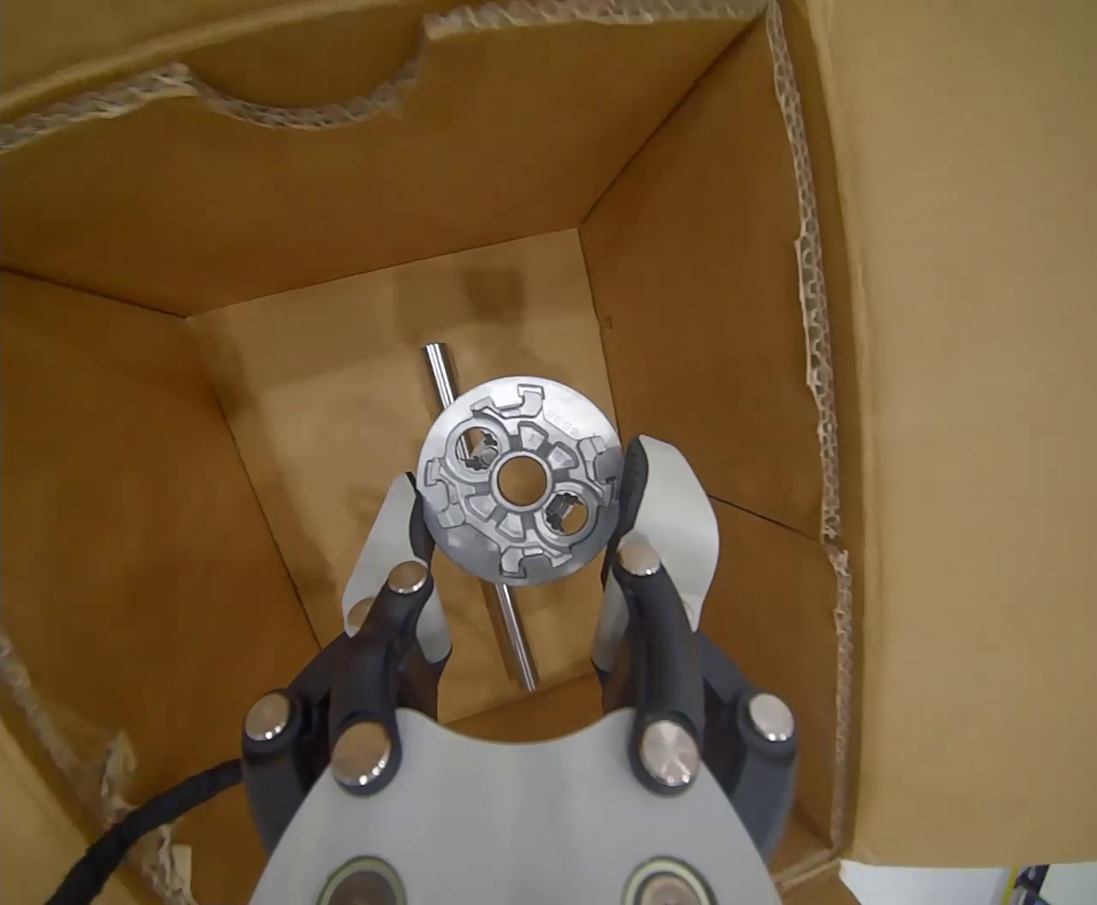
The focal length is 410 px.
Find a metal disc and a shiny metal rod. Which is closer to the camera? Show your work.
Metal disc: pixel (504, 538), depth ≈ 11.2 cm
Shiny metal rod: pixel (519, 661), depth ≈ 27.0 cm
Depths: 11.2 < 27.0
Closer to the camera: metal disc
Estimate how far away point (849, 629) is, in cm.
12.7
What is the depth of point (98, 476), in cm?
13.1
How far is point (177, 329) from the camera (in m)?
0.196
